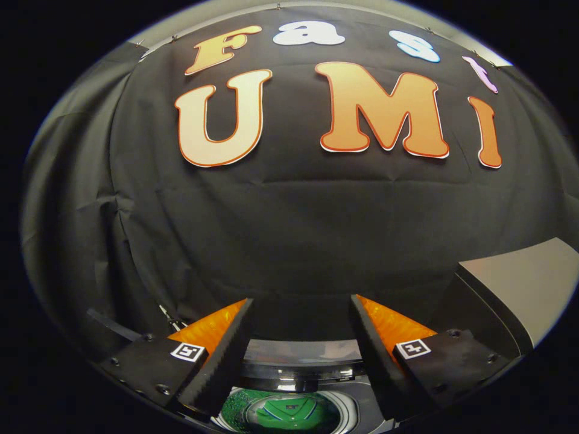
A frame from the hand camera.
The photo places pixel x=235, y=196 at a depth of forty-nine centimetres.
The distance between the camera and pixel x=337, y=316 comes out to fifty-four centimetres.
Seen from the camera, pixel x=227, y=217 lies at a depth of fifty-one centimetres.
